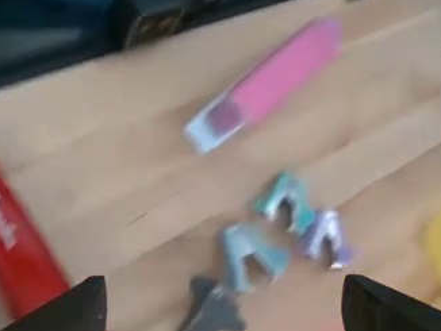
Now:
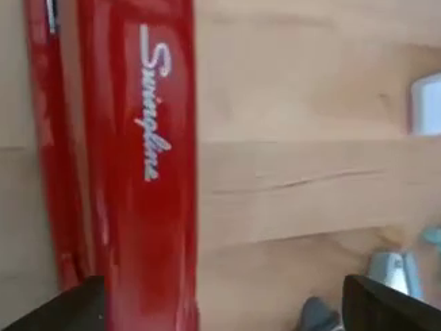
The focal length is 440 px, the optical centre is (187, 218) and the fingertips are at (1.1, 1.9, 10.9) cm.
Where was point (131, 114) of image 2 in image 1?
out of view
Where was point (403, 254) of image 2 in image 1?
[240, 225]
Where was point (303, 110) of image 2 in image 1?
[118, 176]
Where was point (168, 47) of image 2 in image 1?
out of view
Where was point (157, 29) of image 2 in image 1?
out of view
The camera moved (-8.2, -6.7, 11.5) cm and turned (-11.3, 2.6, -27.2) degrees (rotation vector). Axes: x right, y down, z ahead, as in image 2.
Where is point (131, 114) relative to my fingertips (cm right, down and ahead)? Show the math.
Match in image 1: out of view, so can't triangulate
Depth by eye ≈ 10.5 cm
Right of the camera = (x − centre x) × depth ÷ focal length = (131 − 187) × 10.5 ÷ 440 = -1.3 cm
Down from the camera = (y − centre y) × depth ÷ focal length = (114 − 218) × 10.5 ÷ 440 = -2.5 cm
Offset = (right, down, depth) − fingertips = (-1.3, -2.5, 10.5) − (1.1, 1.9, 10.9) = (-2.4, -4.4, -0.4) cm
Would the fingertips close on that exact spot? no
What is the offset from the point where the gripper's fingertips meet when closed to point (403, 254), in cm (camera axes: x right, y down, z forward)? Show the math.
Match in image 1: (240, 225)
Lens distortion: small
With the camera's turn undone = (240, 225) rotated by (11.3, -2.6, 27.2) degrees = (232, 160)
Shift in x = 232 − 403 = -171 px
Pixels from centre = 232 − 187 = 45 px
Depth = (focal length × move right − pixels from centre × move ahead) ÷ shift = (440 × (-8.2) − 45 × 11.5) ÷ (-171) = (-3608 − 517.5) ÷ (-171) = -4125.5 ÷ (-171) = 24.1 cm
Right of the camera = (x − centre x) × depth ÷ focal length = (403 − 187) × 24.1 ÷ 440 = 11.8 cm
Down from the camera = (y − centre y) × depth ÷ focal length = (254 − 218) × 24.1 ÷ 440 = 2.0 cm
Offset = (right, down, depth) − fingertips = (11.8, 2.0, 24.1) − (1.1, 1.9, 10.9) = (10.7, 0.1, 13.2) cm
Would the fingertips close on that exact spot? no
